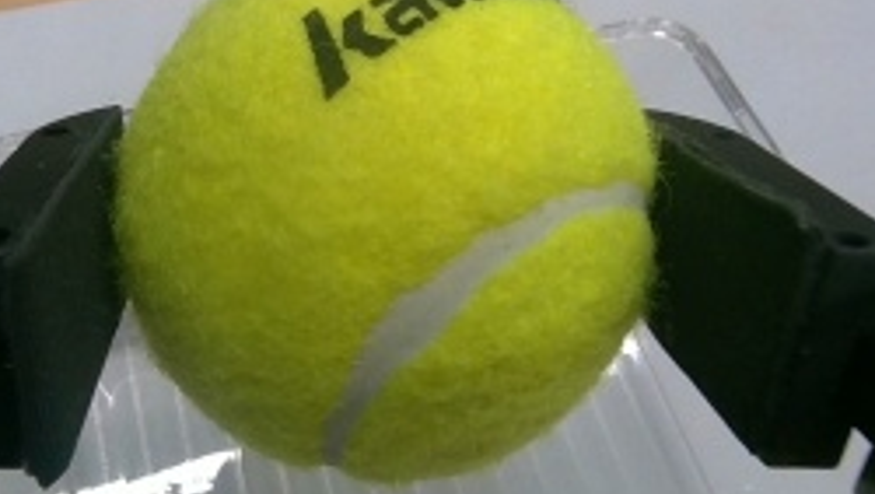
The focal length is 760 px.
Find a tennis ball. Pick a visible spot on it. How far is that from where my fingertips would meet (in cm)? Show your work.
Where the fingertips would meet: pixel (362, 195), depth ≈ 10.8 cm
Tennis ball: pixel (386, 148), depth ≈ 6.2 cm
Ahead = object depth - fingertip depth = 6.2 - 10.8 = -4.6 cm
Right of the fingertips ≈ 0.0 cm
Down from the fingertips ≈ -0.2 cm
Straight-line distance = sqrt(ahead^2 + right^2 + down^2) = sqrt((-4.6)^2 + 0.0^2 + (-0.2)^2) = 4.6 cm
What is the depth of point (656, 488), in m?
0.188
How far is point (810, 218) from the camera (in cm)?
7.4
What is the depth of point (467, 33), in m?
0.066
